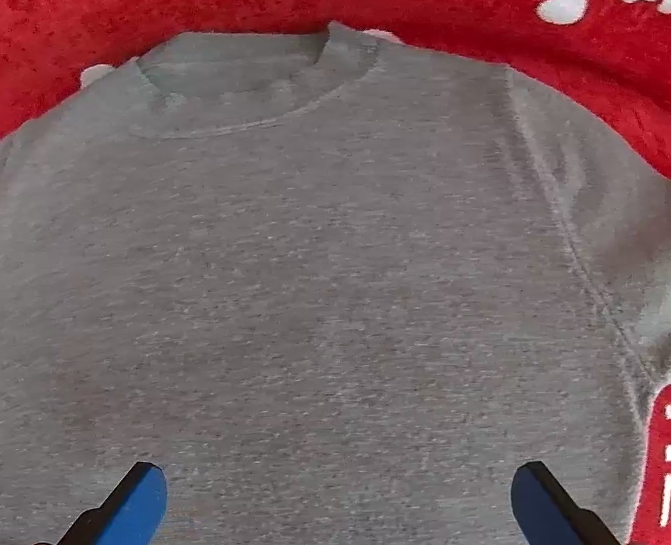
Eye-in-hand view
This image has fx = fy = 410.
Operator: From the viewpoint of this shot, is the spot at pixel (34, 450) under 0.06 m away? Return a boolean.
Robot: False
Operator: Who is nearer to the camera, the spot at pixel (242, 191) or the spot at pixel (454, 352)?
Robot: spot at pixel (454, 352)
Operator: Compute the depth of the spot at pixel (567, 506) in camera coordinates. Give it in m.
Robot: 0.070
